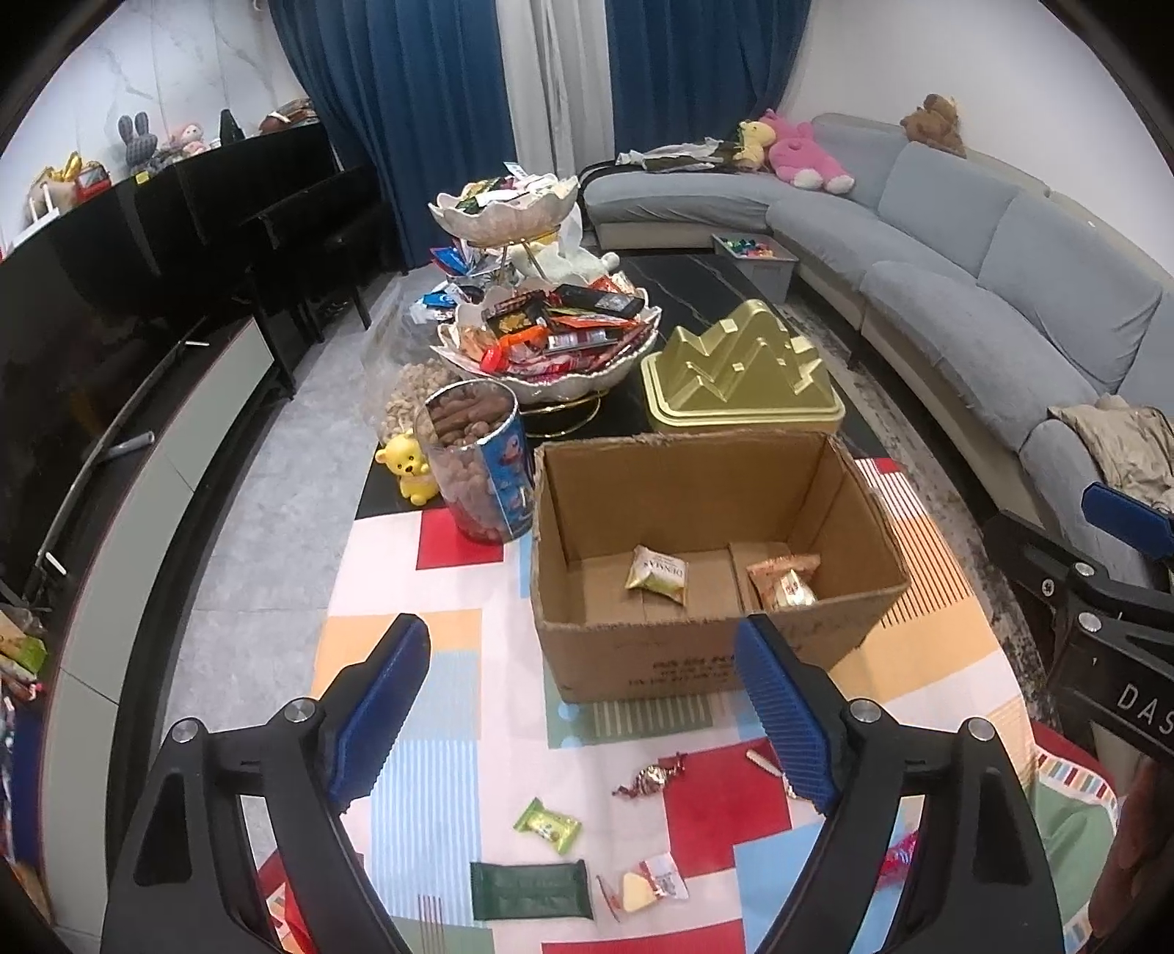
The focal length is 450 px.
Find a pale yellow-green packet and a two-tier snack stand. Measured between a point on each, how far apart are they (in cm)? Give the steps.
Pale yellow-green packet: at (657, 576), depth: about 37.6 cm
Two-tier snack stand: at (546, 323), depth: about 54.1 cm
Gap in the image plane: about 30.7 cm
Depth gap = 54.1 - 37.6 = 16.5 cm
Straight-line distance = sqrt(gap in the image plane^2 + depth gap^2) = sqrt(30.7^2 + 16.5^2) = 34.9 cm
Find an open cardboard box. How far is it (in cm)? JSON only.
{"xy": [704, 645], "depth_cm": 25.0}
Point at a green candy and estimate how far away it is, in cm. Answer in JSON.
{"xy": [546, 825], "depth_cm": 27.0}
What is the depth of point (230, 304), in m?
1.19
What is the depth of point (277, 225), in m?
1.08
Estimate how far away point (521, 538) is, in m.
0.46
